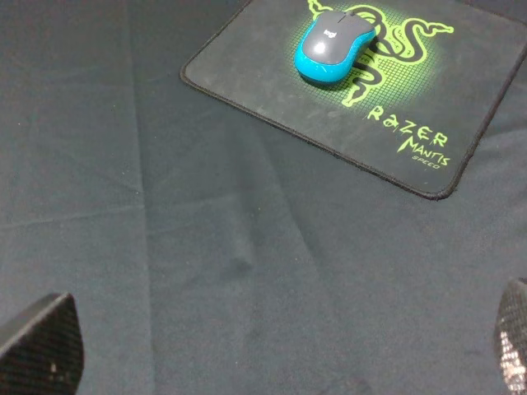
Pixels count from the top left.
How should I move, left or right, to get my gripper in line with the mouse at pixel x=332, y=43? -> Confirmed: right.
